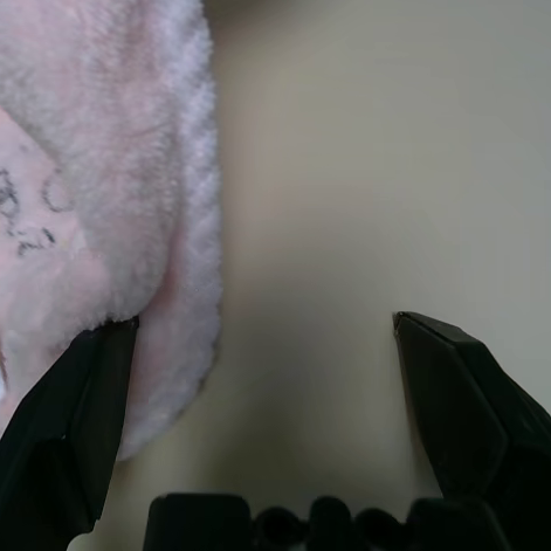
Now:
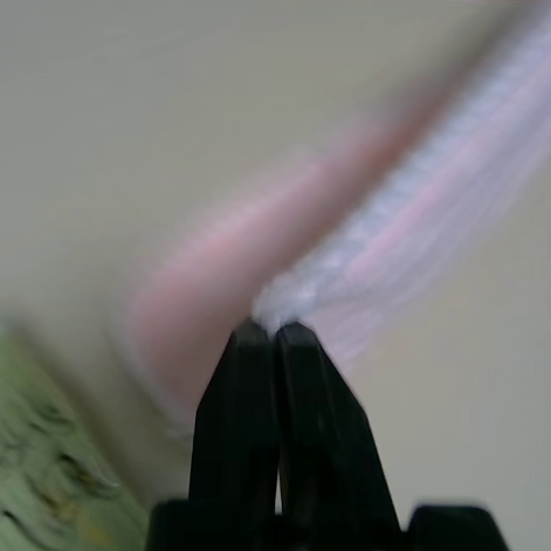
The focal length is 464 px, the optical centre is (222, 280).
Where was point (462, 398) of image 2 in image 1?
out of view
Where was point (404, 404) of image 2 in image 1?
out of view
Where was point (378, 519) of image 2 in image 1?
on the gripper
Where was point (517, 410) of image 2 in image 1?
out of view
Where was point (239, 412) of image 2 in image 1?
on the gripper
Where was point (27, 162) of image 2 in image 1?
out of view
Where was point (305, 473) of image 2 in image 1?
on the gripper
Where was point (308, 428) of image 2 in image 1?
on the gripper
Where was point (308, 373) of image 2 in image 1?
on the gripper
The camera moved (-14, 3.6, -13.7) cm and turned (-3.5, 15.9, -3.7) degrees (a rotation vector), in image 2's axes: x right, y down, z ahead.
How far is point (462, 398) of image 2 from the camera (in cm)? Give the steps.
In image 1: out of view, so can't triangulate
Estimated depth ≈ 24.2 cm
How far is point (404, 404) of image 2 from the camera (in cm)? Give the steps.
In image 1: out of view, so can't triangulate
Estimated depth ≈ 23.8 cm
